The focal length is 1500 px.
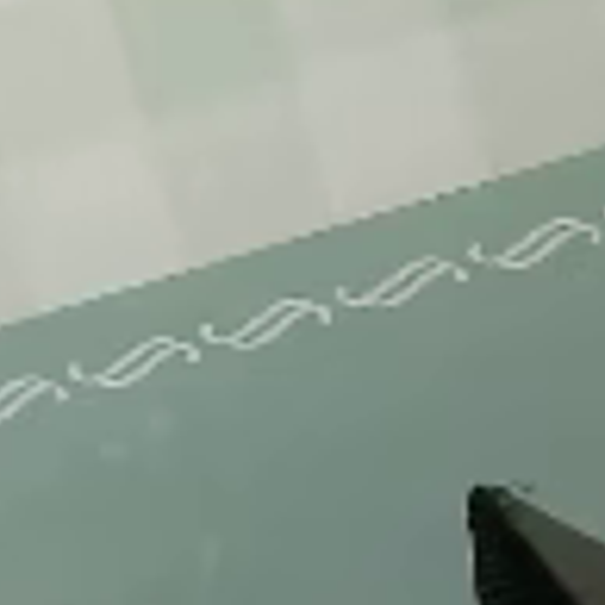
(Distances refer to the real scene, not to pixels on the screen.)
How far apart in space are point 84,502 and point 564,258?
13.3 cm

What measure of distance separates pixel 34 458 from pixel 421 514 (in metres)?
0.097

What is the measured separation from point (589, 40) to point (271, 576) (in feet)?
0.503

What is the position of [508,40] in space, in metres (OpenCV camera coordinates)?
(0.050, -0.064, 0.367)

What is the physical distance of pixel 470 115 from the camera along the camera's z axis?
368 mm

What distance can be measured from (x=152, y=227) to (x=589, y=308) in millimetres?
109

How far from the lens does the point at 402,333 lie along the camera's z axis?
0.373 metres

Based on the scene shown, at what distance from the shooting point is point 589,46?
0.368m

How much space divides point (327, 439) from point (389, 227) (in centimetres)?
5.5

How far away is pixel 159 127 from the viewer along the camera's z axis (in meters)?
0.364

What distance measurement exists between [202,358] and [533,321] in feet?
0.269

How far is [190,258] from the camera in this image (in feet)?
1.207

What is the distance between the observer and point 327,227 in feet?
1.211

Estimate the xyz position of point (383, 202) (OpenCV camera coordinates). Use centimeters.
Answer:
(2.0, -2.4, 36.9)

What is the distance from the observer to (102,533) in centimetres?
37.3

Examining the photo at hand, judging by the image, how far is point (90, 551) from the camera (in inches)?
14.70

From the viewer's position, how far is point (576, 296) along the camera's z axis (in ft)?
1.228

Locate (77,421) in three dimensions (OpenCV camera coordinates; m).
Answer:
(-0.056, 0.030, 0.370)
